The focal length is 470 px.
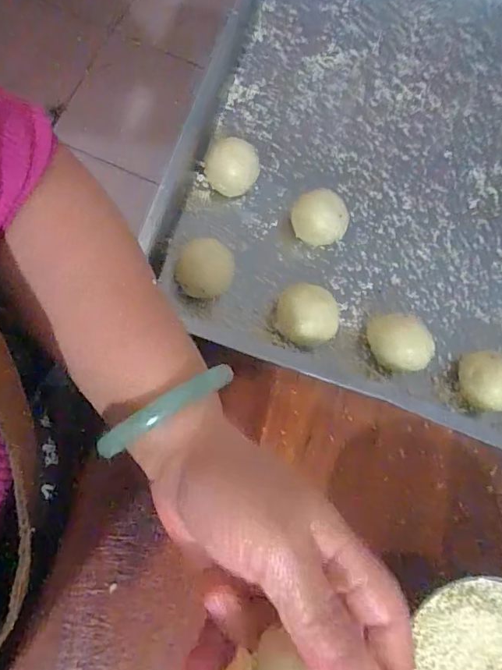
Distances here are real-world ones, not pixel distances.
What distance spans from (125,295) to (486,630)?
1.021 ft

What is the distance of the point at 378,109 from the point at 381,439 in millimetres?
334

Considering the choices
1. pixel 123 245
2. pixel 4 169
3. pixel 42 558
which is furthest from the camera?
pixel 42 558

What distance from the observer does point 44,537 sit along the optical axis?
0.32m

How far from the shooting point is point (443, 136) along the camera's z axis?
0.49m

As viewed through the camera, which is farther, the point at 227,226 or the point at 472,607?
the point at 227,226

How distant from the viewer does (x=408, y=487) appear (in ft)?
1.37

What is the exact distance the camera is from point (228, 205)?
422 millimetres

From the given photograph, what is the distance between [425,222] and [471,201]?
0.05m

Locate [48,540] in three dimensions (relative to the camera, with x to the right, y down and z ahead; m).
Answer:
(-0.143, 0.140, 0.322)

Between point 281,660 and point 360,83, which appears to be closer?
point 281,660

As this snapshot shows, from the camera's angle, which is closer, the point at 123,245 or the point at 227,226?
the point at 123,245

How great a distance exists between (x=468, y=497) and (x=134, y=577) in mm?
269

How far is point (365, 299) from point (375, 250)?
5.1 centimetres

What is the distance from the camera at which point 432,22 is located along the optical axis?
55.1 centimetres

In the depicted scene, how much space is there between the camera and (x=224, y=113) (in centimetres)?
44.2

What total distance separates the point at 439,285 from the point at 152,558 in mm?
328

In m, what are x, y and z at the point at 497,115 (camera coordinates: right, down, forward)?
(0.240, -0.223, 0.489)

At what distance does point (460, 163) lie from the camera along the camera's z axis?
0.48 metres

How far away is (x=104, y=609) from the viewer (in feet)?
1.06

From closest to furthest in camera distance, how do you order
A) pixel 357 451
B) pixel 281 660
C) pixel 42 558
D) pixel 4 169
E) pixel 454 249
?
pixel 281 660 < pixel 4 169 < pixel 42 558 < pixel 357 451 < pixel 454 249

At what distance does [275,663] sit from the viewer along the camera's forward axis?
183mm

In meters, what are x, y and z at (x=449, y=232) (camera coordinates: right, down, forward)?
(0.178, -0.101, 0.458)
